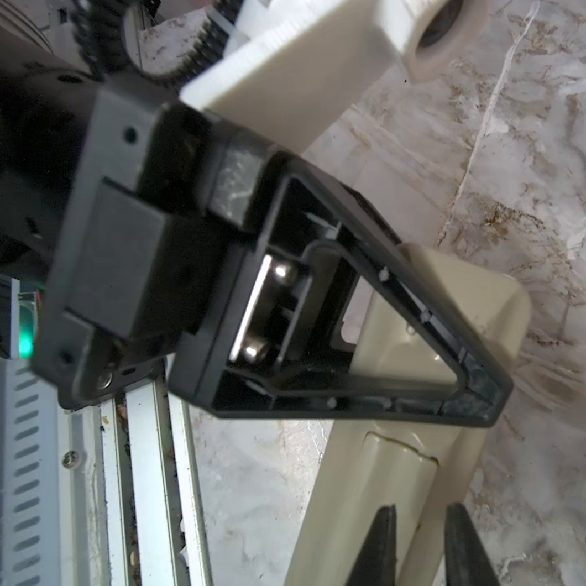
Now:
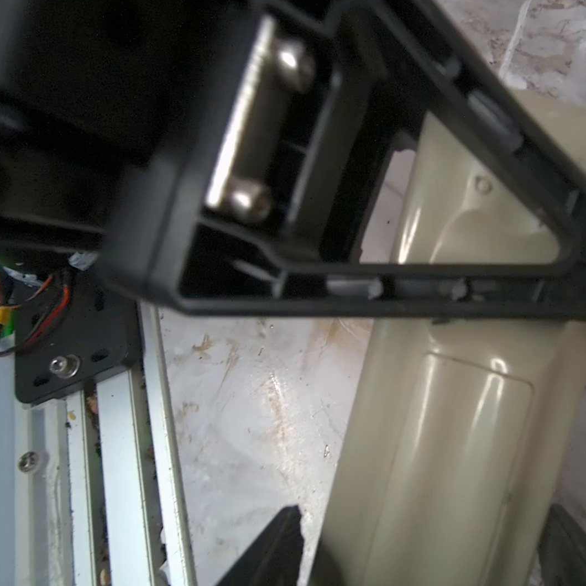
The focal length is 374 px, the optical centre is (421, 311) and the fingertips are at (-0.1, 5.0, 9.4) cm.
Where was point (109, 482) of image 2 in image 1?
[137, 478]
